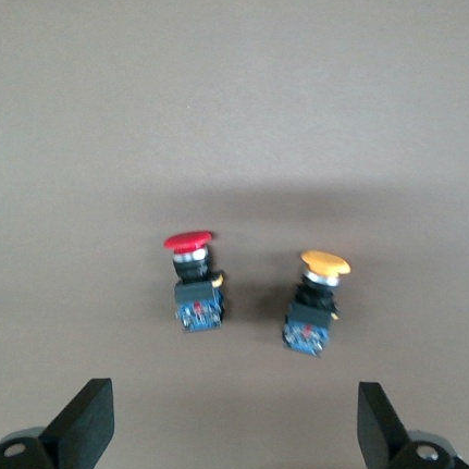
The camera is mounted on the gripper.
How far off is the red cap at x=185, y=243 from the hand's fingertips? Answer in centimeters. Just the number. 18.5
